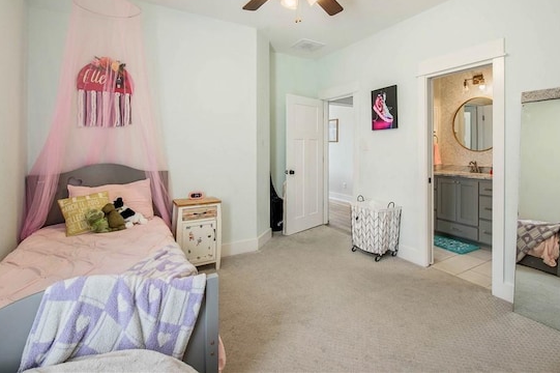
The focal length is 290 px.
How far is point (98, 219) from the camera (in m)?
2.289
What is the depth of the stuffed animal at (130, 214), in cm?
252.1
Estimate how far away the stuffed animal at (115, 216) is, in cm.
236.7
